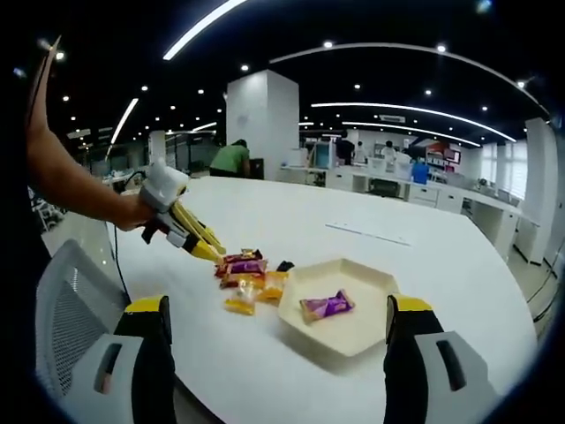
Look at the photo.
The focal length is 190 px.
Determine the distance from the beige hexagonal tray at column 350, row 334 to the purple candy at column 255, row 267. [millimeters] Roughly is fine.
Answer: Roughly 216 mm
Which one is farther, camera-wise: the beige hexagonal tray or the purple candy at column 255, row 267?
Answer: The purple candy
